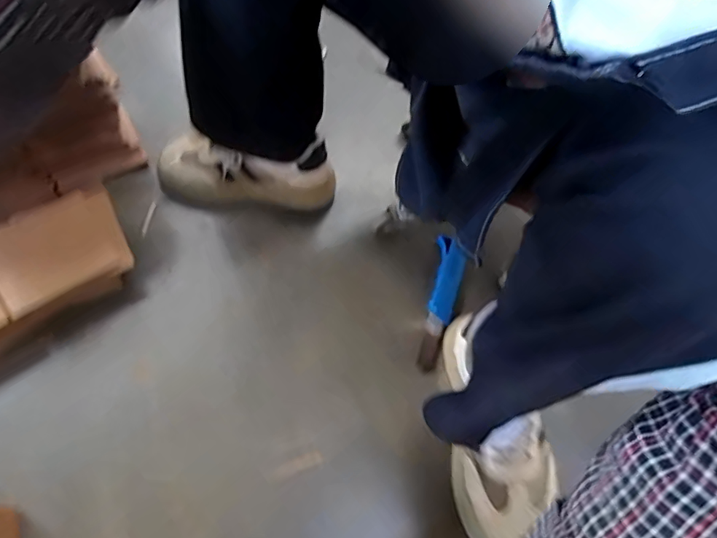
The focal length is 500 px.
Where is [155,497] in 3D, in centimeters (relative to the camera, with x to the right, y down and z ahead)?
(-20.4, 22.7, 50.6)

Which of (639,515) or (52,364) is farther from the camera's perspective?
(52,364)

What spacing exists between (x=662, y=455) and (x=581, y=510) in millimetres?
64

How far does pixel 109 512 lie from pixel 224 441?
12.2cm

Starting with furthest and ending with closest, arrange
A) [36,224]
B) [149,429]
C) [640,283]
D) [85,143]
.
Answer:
[85,143] → [36,224] → [149,429] → [640,283]

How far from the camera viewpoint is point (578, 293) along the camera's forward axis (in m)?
0.279

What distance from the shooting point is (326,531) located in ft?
1.745

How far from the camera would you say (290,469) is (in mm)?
539

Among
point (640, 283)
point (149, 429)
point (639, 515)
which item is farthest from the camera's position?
point (149, 429)

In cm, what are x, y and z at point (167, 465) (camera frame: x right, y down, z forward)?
(-19.8, 20.1, 51.9)

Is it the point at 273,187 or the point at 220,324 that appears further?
the point at 273,187

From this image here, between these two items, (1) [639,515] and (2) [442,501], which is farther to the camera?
(2) [442,501]

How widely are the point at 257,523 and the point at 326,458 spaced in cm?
9.3

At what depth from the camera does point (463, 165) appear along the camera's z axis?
1.591ft

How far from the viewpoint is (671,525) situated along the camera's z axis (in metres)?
0.270

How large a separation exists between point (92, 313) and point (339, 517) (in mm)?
368

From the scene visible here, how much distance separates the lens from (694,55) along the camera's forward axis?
180 mm

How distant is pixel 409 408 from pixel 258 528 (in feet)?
0.662

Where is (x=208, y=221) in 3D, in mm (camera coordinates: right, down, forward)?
(-207, -65, 679)

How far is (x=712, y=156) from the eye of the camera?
20.4 centimetres

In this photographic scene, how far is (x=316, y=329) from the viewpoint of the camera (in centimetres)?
61.4

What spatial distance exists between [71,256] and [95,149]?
184 millimetres

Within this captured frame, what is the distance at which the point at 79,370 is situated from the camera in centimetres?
54.7
